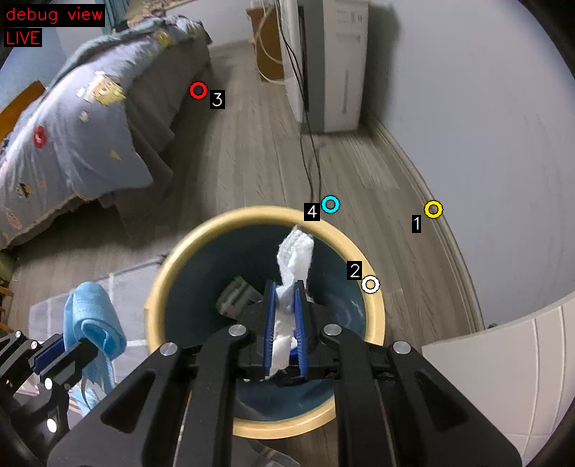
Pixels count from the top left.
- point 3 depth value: 1.161 meters
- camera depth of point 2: 0.209 meters
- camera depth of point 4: 0.594 meters
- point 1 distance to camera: 0.483 meters
